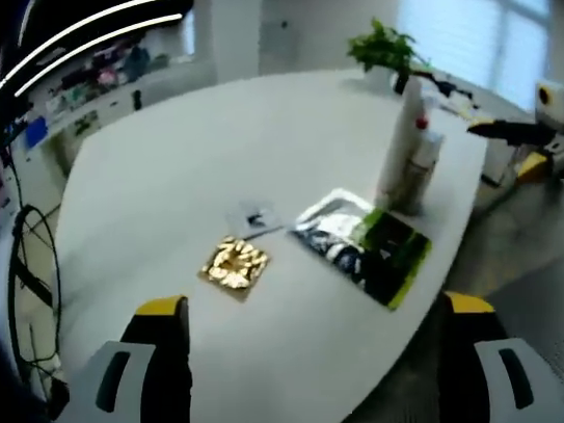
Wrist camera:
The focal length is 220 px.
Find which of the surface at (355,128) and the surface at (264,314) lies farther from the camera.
surface at (355,128)
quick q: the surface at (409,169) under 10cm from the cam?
no
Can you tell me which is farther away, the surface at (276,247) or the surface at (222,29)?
surface at (222,29)
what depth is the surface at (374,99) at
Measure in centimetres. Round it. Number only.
75
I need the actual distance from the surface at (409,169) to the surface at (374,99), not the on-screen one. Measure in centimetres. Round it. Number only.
68
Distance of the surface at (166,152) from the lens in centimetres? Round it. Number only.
44
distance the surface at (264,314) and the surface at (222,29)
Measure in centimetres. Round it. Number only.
287
